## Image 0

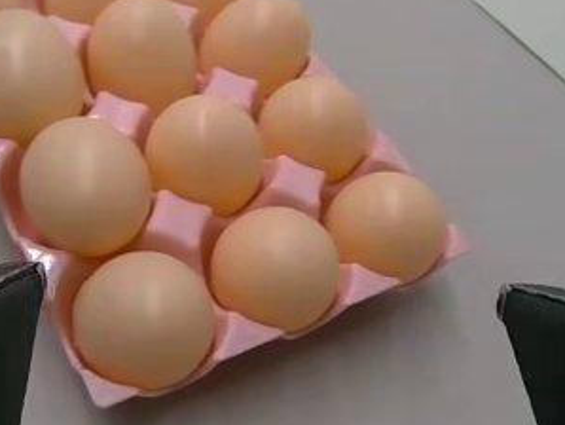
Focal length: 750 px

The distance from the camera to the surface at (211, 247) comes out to 235mm.
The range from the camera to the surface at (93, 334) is 199mm.
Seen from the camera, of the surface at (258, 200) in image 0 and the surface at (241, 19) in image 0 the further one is the surface at (241, 19) in image 0.
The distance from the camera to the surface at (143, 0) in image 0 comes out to 275mm.
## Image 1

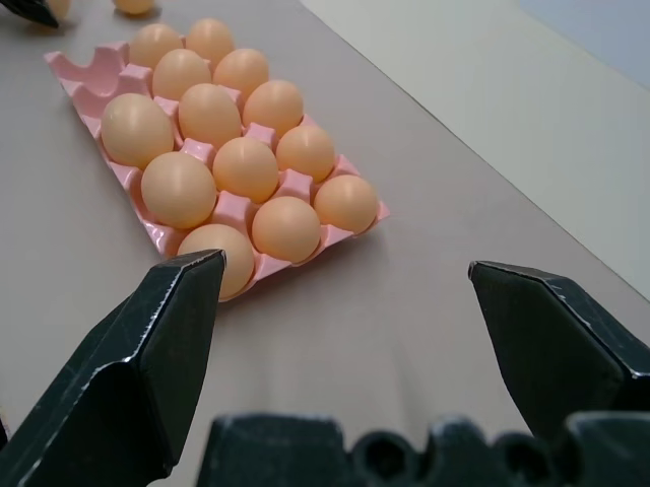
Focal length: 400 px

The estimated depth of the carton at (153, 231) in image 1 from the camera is 210mm.
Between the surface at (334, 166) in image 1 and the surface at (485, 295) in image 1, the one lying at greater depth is the surface at (334, 166) in image 1.
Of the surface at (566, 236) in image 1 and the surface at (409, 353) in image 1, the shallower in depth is the surface at (409, 353) in image 1.
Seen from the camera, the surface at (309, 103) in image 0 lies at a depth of 265mm.
